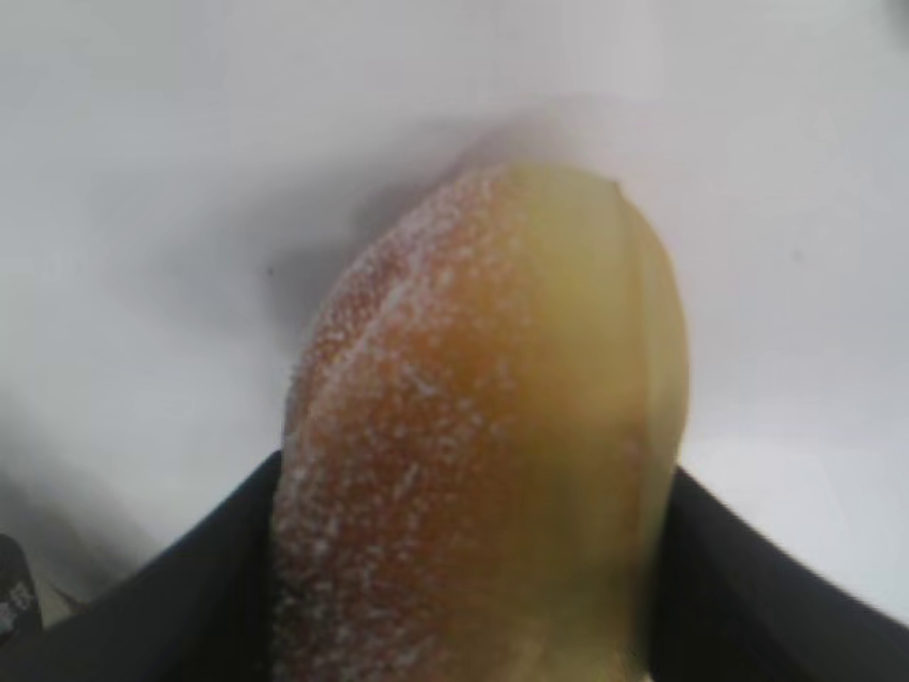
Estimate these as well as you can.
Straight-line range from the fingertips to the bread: 4.3cm.
